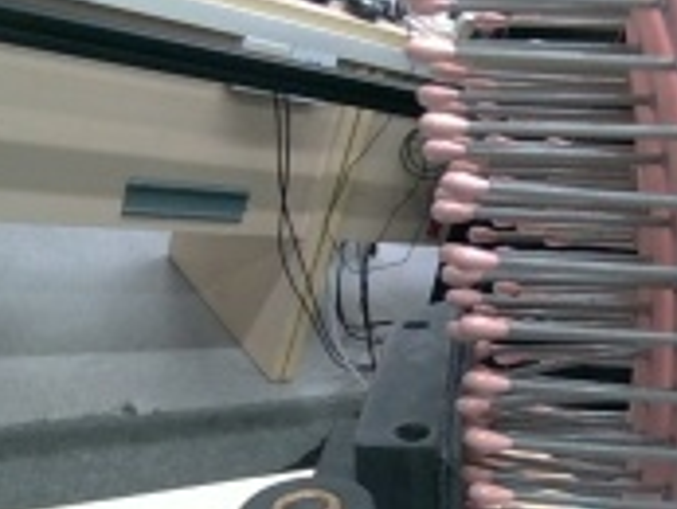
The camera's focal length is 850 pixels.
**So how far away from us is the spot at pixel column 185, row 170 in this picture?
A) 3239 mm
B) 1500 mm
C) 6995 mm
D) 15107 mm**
B)

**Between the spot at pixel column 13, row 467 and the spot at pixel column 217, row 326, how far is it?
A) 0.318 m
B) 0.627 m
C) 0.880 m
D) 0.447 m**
B)

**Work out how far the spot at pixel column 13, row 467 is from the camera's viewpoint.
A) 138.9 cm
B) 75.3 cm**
A)

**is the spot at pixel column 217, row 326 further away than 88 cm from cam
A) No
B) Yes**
B)

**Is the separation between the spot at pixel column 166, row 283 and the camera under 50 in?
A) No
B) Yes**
A)

